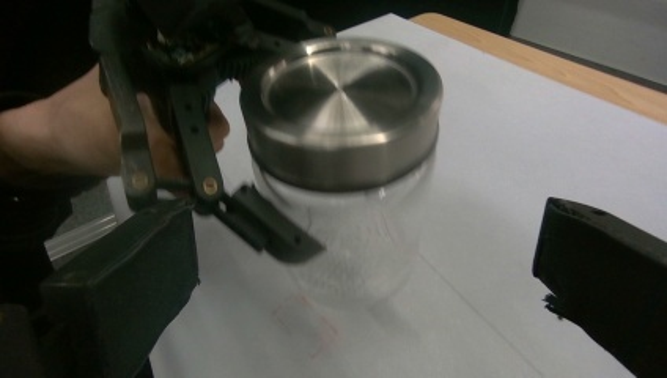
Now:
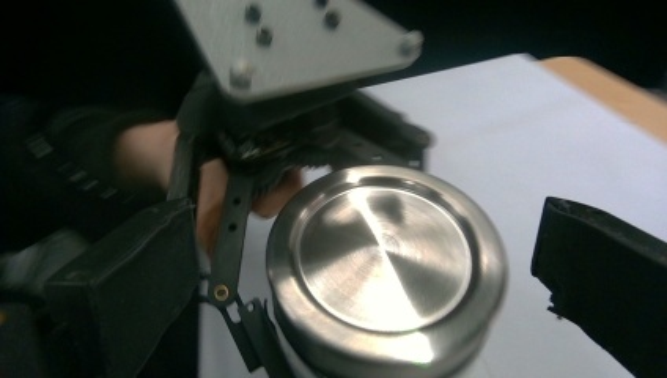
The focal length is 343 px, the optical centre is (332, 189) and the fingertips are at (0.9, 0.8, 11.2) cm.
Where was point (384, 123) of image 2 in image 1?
[292, 19]
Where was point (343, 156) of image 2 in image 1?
[267, 55]
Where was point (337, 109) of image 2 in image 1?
[245, 12]
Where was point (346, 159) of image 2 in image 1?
[271, 56]
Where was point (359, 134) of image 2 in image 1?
[273, 35]
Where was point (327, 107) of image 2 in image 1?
[237, 7]
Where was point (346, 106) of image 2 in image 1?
[252, 11]
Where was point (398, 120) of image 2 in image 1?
[302, 15]
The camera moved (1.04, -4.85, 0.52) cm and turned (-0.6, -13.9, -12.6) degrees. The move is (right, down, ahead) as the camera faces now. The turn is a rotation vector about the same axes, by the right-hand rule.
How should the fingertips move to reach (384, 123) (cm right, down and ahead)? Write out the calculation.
In image 1: (292, 19)
Lens distortion: small
Corrected for the turn = (292, 19) rotated by (0.6, 13.9, 12.6) degrees = (414, 17)
Parallax in y = 17 - 123 = -106 px
Pixels from centre = 17 - 189 = -172 px
Depth = (focal length · move down - pixels from centre · move ahead) / parallax = (343 · (-4.85) - (-172) · 0.52) / (-106) = (-1663.55 - (-89.44)) / (-106) = -1574.11 / (-106) = 14.9 cm
Right of the camera = (x - centre x) · depth / focal length = (384 - 332) · 14.9 / 343 = 2.3 cm
Down from the camera = (y - centre y) · depth / focal length = (123 - 189) · 14.9 / 343 = -2.9 cm
Offset = (right, down, depth) - fingertips = (2.3, -2.9, 14.9) - (0.9, 0.8, 11.2) = (1.4, -3.7, 3.7) cm
Between the fingers? no
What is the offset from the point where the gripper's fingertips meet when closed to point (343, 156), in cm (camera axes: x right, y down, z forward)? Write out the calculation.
In image 1: (267, 55)
Lens distortion: small
Corrected for the turn = (267, 55) rotated by (0.6, 13.9, 12.6) degrees = (381, 50)
Parallax in y = 50 - 156 = -106 px
Pixels from centre = 50 - 189 = -139 px
Depth = (focal length · move down - pixels from centre · move ahead) / parallax = (343 · (-4.85) - (-139) · 0.52) / (-106) = (-1663.55 - (-72.28)) / (-106) = -1591.27 / (-106) = 15.0 cm
Right of the camera = (x - centre x) · depth / focal length = (343 - 332) · 15.0 / 343 = 0.5 cm
Down from the camera = (y - centre y) · depth / focal length = (156 - 189) · 15.0 / 343 = -1.4 cm
Offset = (right, down, depth) - fingertips = (0.5, -1.4, 15.0) - (0.9, 0.8, 11.2) = (-0.4, -2.2, 3.8) cm
Between the fingers? no
